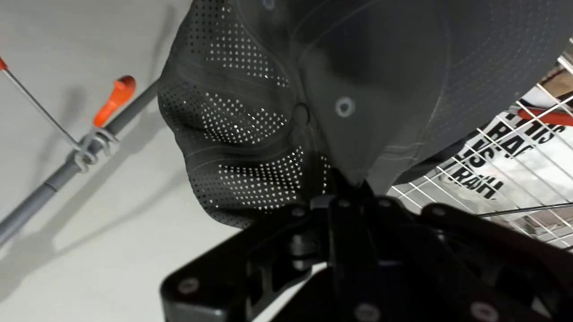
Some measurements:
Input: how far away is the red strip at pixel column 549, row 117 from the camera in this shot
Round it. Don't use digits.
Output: Twenty-six inches.
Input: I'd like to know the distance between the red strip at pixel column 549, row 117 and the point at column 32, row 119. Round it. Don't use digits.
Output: Forty-six inches.
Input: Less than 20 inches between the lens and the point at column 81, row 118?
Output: No.
